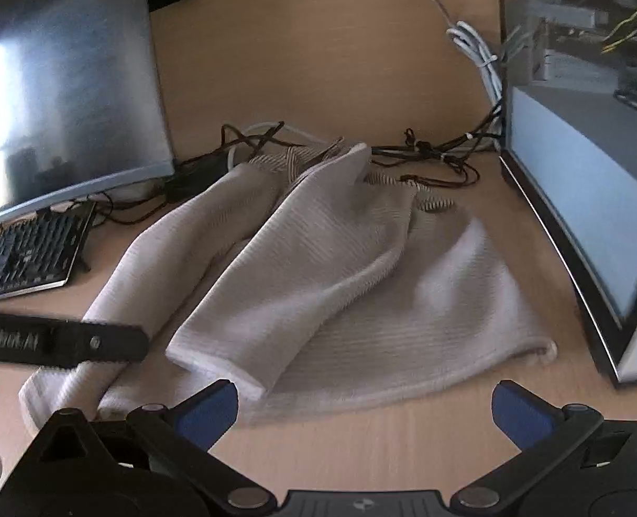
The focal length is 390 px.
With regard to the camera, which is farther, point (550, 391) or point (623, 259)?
point (550, 391)

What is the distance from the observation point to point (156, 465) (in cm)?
6.8

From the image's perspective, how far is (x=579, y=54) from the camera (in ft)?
0.73

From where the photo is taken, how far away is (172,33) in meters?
0.46

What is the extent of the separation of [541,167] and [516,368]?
20.8cm

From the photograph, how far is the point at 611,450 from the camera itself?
0.06m

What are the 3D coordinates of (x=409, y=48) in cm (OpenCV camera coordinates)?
(10.8, -27.0, 43.9)

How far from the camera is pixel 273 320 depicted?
27.5 cm

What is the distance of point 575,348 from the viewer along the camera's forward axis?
25.9cm

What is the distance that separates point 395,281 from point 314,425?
14.2 centimetres

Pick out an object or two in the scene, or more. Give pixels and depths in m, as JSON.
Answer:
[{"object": "desk", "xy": [385, 450], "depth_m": 0.227}]

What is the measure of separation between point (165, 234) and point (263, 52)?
29.8 centimetres

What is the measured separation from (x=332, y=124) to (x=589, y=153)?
0.35 meters

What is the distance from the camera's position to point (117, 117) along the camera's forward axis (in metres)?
0.35

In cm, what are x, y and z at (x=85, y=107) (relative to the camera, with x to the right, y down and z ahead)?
(-25.4, -16.6, 34.5)

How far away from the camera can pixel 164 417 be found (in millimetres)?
88

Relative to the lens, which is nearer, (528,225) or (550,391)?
(550,391)
